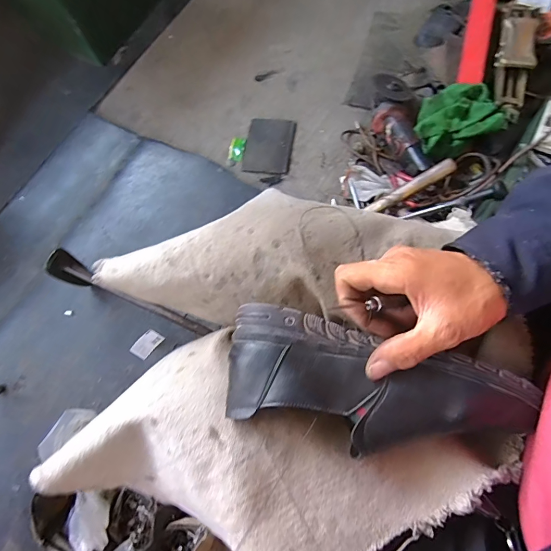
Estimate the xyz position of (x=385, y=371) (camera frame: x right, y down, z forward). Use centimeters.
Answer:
(8.0, 6.9, 26.3)

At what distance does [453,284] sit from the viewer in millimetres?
253

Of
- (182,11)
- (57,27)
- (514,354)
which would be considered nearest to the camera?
(514,354)

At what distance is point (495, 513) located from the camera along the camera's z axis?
0.912 feet

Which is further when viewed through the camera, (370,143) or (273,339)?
(370,143)

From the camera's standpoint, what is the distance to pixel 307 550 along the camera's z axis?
264mm

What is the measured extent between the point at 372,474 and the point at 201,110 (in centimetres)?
87.5

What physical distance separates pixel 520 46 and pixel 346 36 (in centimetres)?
40.4

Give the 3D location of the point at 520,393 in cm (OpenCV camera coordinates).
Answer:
(17.3, 8.4, 25.8)

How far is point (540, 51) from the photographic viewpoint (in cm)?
77.0

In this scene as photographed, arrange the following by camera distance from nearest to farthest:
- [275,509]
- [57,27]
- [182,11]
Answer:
[275,509]
[57,27]
[182,11]

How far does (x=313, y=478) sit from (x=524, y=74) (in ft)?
2.717

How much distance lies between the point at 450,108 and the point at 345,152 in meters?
0.229

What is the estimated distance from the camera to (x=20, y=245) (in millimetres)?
781

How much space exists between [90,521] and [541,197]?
0.696m

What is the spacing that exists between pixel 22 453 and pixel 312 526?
0.643m

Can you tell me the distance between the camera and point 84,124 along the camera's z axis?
87.6 centimetres

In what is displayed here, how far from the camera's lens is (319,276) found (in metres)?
0.320

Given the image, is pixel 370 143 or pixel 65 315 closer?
pixel 65 315

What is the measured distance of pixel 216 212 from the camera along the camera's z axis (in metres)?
0.796

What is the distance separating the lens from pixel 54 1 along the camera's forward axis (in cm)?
75.5

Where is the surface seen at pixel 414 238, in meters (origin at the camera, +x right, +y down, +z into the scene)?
(0.134, -0.036, 0.351)
